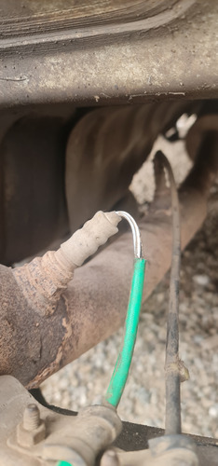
Prompt: What's the grasp width for the green wire seen at (x=128, y=336)?
Response: 6 mm

Prompt: Of the bolt head seen at (x=31, y=435) and the green wire seen at (x=128, y=336), which has the smaller depth?
Response: the bolt head

Prompt: Tell me how wide the bolt head seen at (x=31, y=435) is.
Response: 13 mm

